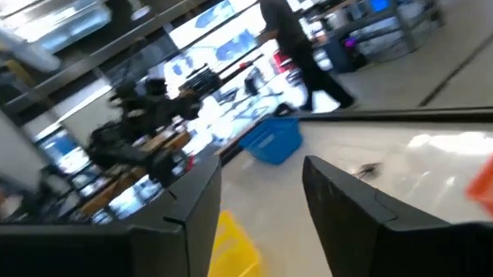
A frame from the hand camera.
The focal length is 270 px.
<question>Please report the distance between the lens and the yellow basket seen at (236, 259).
[1] 56.4 centimetres
[2] 26.9 centimetres
[3] 38.9 centimetres
[4] 18.6 centimetres</question>
<answer>3</answer>
<question>In the camera's picture, would you move the gripper up or down to point at the yellow basket?
[1] up
[2] down</question>
<answer>2</answer>
<question>Must the jaws be moved left so they line up with the yellow basket?
[1] Yes
[2] No</question>
<answer>1</answer>
